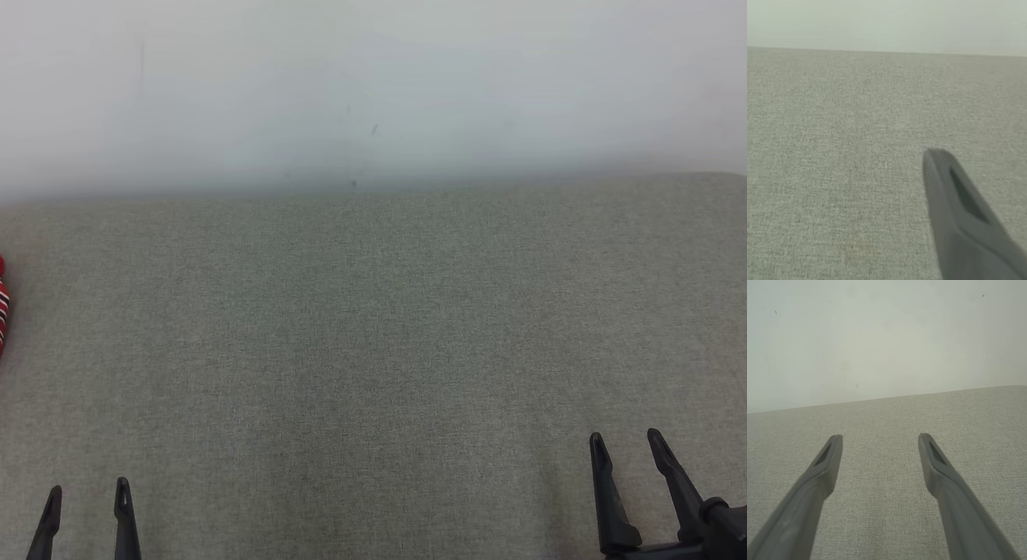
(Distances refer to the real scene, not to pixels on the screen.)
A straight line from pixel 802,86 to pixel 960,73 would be 15.1 cm long.
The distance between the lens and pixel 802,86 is 38.1 cm.
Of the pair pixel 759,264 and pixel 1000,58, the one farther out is pixel 1000,58.
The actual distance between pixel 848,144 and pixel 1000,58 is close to 24.2 cm.
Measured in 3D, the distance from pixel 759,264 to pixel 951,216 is 16.1 cm.
